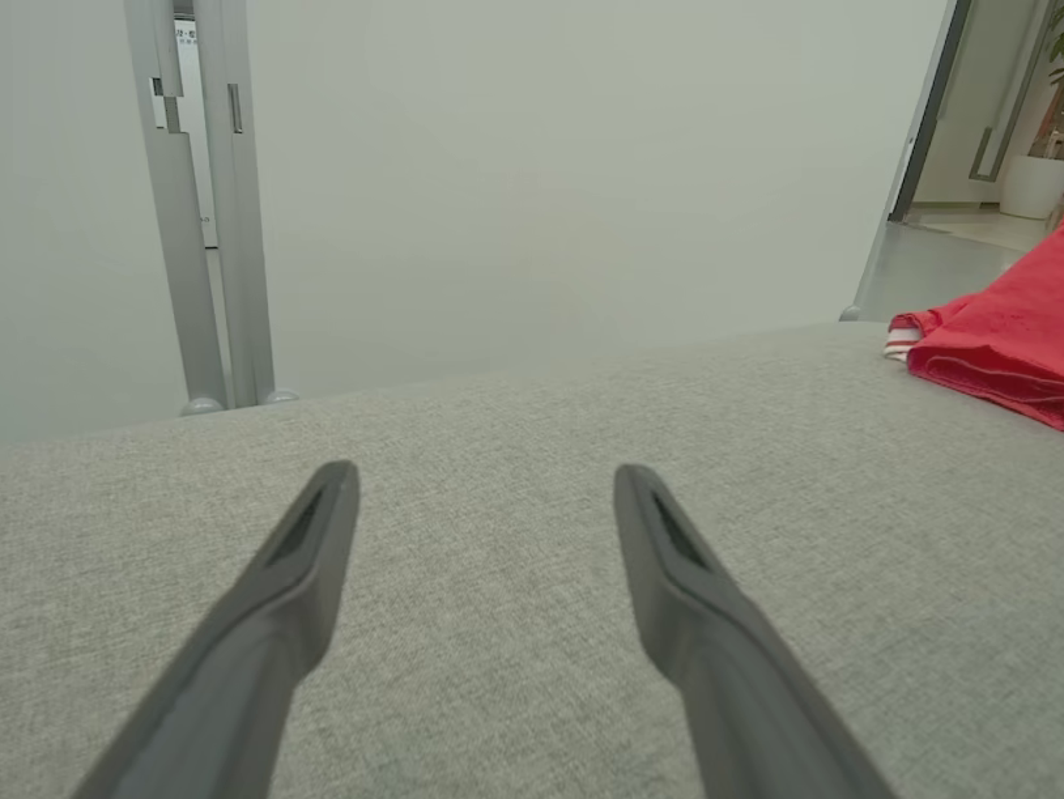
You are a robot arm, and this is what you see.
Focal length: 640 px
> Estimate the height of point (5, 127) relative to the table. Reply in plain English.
It's 3.9 inches up.
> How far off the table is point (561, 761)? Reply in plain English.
It's 0.0 inches up.
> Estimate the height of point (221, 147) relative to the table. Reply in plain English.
It's 3.4 inches up.
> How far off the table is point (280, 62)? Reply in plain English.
It's 5.9 inches up.
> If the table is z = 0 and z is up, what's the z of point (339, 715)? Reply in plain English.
Its height is 0.0 inches.
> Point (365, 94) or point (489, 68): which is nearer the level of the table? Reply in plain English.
It's point (365, 94).
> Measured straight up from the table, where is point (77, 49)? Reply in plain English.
Its height is 5.9 inches.
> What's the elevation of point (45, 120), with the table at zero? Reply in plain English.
Its height is 4.0 inches.
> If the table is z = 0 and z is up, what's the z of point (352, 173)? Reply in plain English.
Its height is 2.7 inches.
